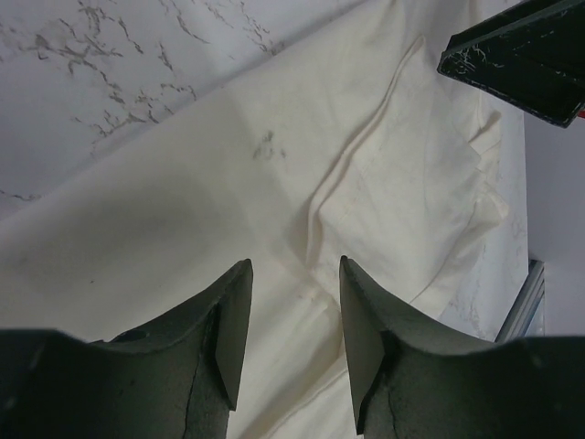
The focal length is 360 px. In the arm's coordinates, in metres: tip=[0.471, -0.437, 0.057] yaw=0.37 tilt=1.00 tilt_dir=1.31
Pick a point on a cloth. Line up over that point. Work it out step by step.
Cloth: pixel (252, 174)
Where the gripper would land: (243, 251)
Error right in the picture ≈ 0.005 m
Error up in the picture ≈ 0.038 m
Picture right, in the arm's axes = (cos(yaw), sin(yaw)) = (cos(0.37), sin(0.37)) = (0.932, 0.362)
Picture up, in the arm's axes = (-sin(yaw), cos(yaw)) = (-0.362, 0.932)
Move = error right × picture right + error up × picture up = 0.005 × (0.932, 0.362) + 0.038 × (-0.362, 0.932) = (-0.009, 0.037) m
New position = tip + move = (0.471, -0.437) + (-0.009, 0.037) = (0.462, -0.400) m
Length of the move = √((-0.009)² + 0.037²) = 0.038 m
Already lined up (within 0.02 m)? 0.038 ≥ 0.02, so no
